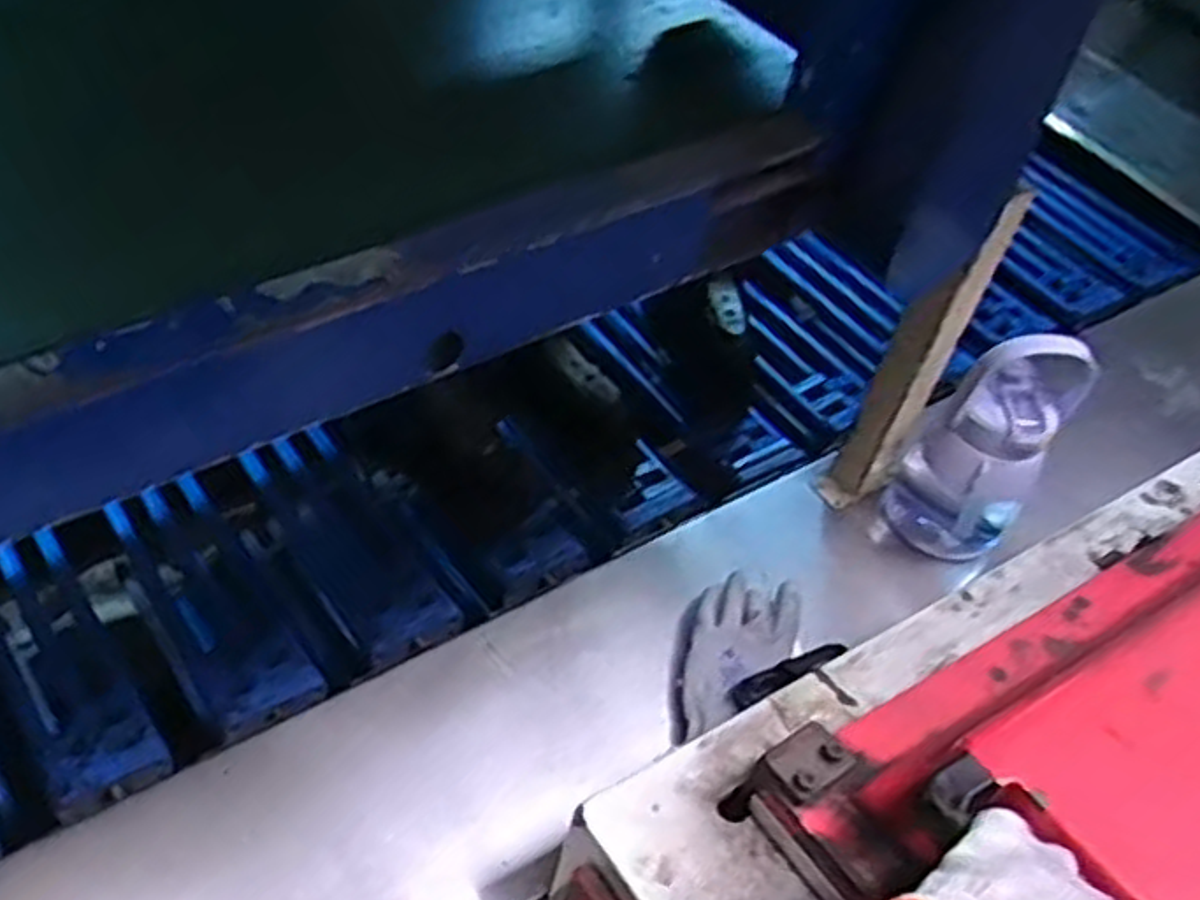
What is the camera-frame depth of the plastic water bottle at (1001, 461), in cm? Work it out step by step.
Opposite edges: (1049, 334), (922, 555)
Actual size across the line of sight ≈ 23.2 cm
Apparent size = √((1049 − 922)² + (555 − 334)²) = 255 px
Focal length ≈ 1110 px
Distance from the camera = focal length × actual size / apparent size = 1110 × 23.2 / 255 = 101.0 cm
